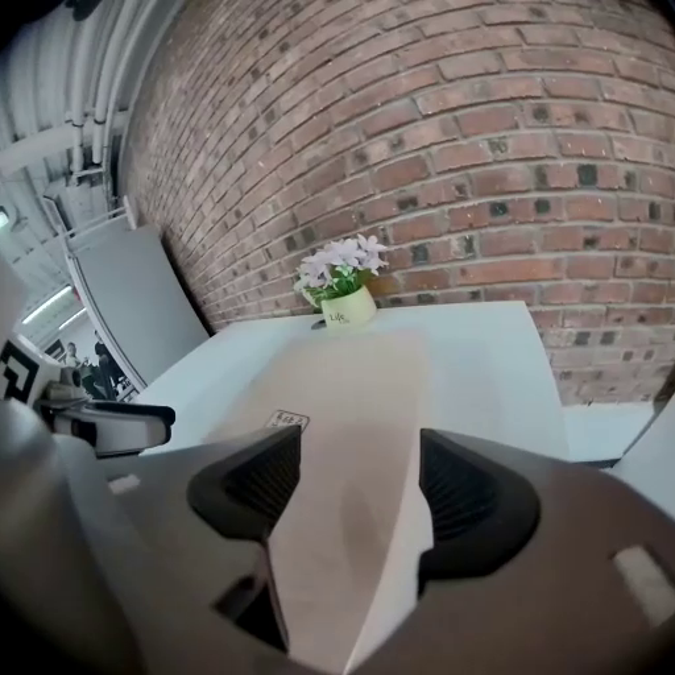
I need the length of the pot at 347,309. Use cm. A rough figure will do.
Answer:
12
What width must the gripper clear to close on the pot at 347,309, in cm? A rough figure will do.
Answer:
7
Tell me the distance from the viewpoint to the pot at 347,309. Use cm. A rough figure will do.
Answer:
43
